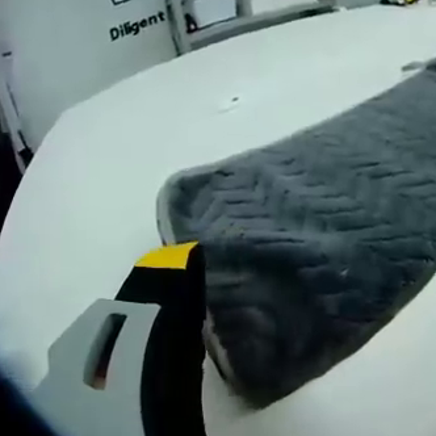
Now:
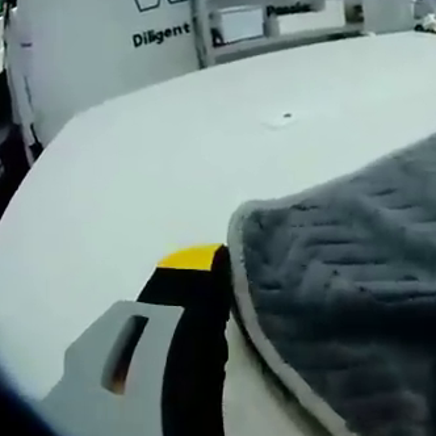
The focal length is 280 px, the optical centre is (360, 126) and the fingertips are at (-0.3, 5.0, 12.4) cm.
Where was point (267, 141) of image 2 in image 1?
[215, 124]
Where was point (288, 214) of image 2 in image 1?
[210, 181]
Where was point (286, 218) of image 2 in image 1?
[208, 184]
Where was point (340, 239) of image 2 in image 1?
[242, 199]
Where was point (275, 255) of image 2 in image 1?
[194, 212]
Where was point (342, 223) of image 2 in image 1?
[247, 187]
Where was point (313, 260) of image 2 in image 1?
[220, 215]
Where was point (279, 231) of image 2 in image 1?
[201, 194]
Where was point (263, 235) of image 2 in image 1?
[184, 197]
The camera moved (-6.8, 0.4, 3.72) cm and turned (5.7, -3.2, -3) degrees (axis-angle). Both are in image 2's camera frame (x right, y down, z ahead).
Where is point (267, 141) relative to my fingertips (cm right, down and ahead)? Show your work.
Match in image 1: (215, 124)
Lens distortion: too large to triangulate
Depth ≈ 28.6 cm
Right of the camera ≈ -9.9 cm
Down from the camera ≈ 1.5 cm
Offset = (right, down, depth) - fingertips = (-9.9, 1.5, 28.6) - (-0.3, 5.0, 12.4) = (-9.6, -3.5, 16.2) cm
Between the fingers? no
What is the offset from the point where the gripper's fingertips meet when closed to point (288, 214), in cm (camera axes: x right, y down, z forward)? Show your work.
Match in image 1: (210, 181)
Lens distortion: too large to triangulate
Depth ≈ 16.2 cm
Right of the camera ≈ -4.4 cm
Down from the camera ≈ 5.4 cm
Offset = (right, down, depth) - fingertips = (-4.4, 5.4, 16.2) - (-0.3, 5.0, 12.4) = (-4.1, 0.4, 3.8) cm
Between the fingers? no
